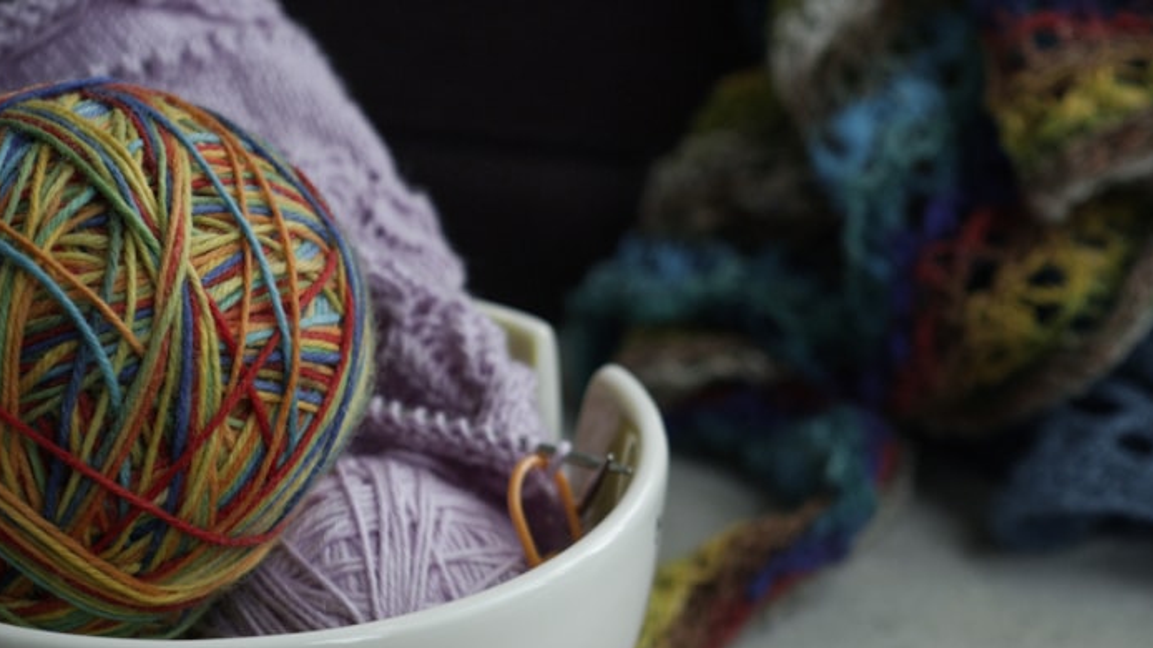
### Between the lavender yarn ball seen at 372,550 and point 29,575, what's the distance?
~6.6 centimetres.

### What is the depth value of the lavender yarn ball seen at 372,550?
~51.5 centimetres.

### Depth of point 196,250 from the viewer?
~48.6 centimetres.

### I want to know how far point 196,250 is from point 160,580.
~6.2 centimetres.

